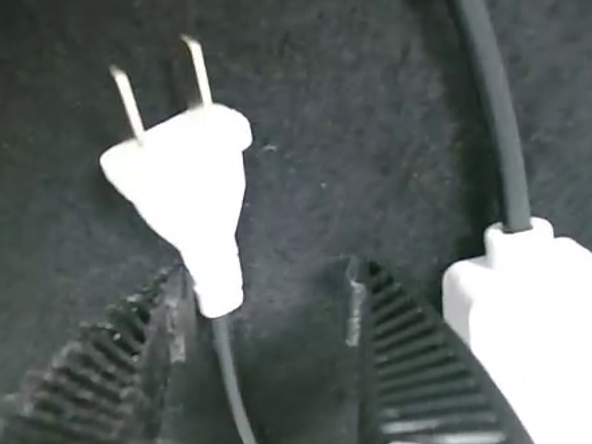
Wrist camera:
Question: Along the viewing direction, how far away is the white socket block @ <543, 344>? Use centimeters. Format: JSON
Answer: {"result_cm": 11.7}

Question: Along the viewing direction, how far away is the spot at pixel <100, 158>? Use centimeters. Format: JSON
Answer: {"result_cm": 11.2}

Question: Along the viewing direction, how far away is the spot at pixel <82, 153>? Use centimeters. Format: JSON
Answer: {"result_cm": 11.1}

